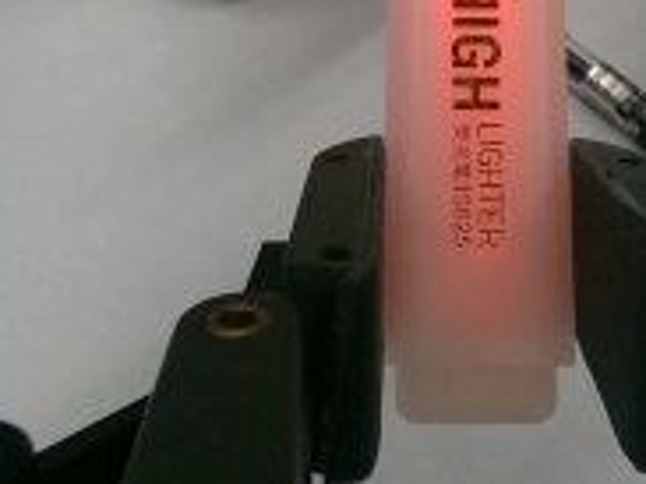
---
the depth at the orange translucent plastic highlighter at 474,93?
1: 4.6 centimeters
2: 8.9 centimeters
2
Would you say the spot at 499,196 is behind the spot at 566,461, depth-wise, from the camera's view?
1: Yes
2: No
2
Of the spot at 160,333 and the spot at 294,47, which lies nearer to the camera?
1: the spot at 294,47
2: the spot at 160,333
2
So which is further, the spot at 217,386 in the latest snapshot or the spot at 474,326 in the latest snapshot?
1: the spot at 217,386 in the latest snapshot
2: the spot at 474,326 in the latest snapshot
2
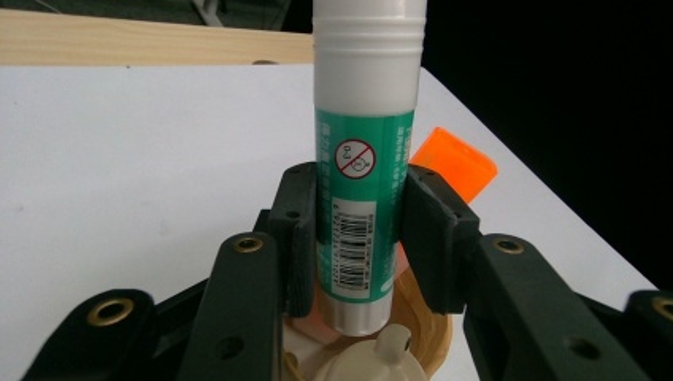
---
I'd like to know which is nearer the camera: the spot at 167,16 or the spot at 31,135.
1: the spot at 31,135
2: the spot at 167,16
1
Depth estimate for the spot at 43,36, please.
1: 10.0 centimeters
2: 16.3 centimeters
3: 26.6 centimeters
3
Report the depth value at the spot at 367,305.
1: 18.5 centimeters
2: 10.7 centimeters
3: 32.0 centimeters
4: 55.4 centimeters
2
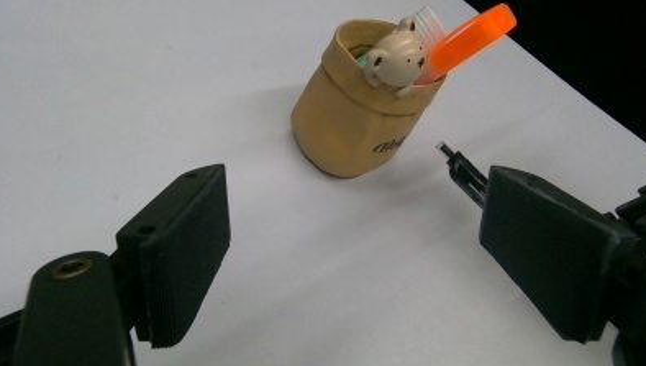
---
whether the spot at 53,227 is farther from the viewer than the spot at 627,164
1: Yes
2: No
2
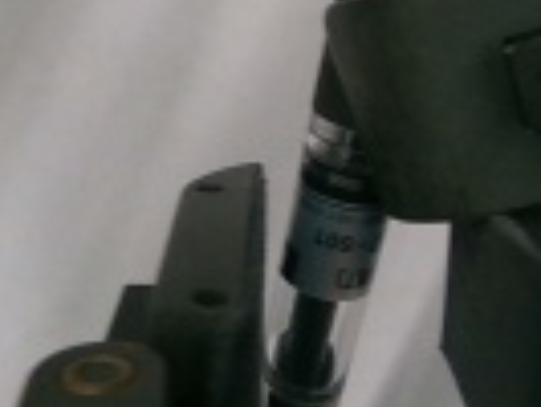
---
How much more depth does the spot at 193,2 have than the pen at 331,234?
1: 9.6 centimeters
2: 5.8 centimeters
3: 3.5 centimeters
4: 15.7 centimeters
1
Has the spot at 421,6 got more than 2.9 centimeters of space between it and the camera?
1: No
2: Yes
2
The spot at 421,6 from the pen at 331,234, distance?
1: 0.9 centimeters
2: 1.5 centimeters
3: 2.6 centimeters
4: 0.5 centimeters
3
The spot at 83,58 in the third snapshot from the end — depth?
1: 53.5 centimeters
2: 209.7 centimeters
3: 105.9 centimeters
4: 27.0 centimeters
4
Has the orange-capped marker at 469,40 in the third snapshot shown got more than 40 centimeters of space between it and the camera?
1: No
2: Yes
1
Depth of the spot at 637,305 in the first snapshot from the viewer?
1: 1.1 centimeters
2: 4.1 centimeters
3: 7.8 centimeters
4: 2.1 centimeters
3
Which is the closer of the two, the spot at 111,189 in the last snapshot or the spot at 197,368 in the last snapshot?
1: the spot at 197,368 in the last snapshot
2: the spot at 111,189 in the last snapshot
1
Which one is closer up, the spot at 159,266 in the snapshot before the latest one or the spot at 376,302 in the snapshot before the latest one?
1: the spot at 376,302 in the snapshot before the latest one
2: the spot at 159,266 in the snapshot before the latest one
2
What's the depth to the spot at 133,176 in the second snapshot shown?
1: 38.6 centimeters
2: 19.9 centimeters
2
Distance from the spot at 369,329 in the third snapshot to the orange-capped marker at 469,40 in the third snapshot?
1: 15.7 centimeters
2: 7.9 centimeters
1
